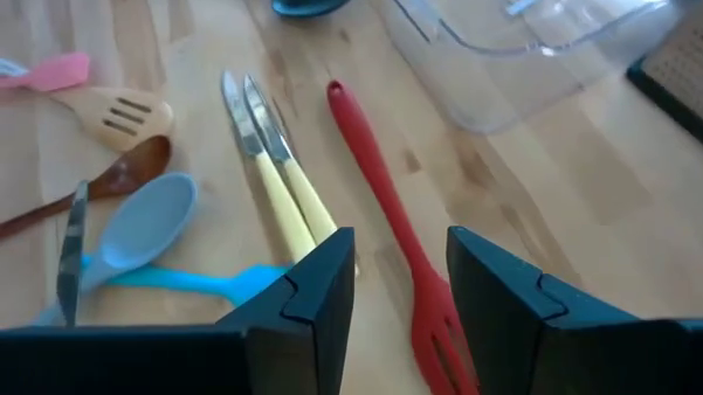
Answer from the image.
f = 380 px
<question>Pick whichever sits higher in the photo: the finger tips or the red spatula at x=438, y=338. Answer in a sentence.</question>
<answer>The finger tips are higher in the photo.</answer>
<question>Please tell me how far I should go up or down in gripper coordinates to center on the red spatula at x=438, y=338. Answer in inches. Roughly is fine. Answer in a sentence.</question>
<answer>In the gripper's own frame, the vertical correction needed to align with the red spatula at x=438, y=338 is 5 in down.</answer>
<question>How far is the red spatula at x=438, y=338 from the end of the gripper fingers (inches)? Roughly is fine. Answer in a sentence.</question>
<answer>The red spatula at x=438, y=338 sits 6 in from the gripper's fingertips.</answer>
